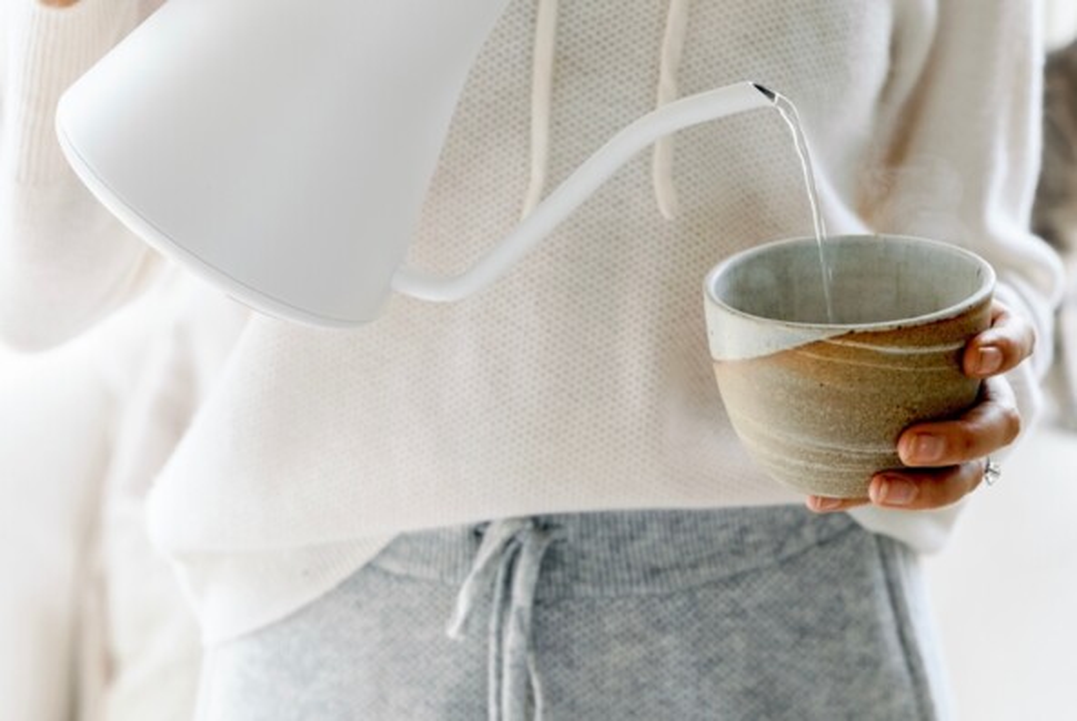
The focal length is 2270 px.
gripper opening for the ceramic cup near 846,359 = 0.102 meters.
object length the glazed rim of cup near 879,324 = 0.096 meters.
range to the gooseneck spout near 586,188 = 0.758 meters.
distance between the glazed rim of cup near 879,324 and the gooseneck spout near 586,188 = 0.107 meters.
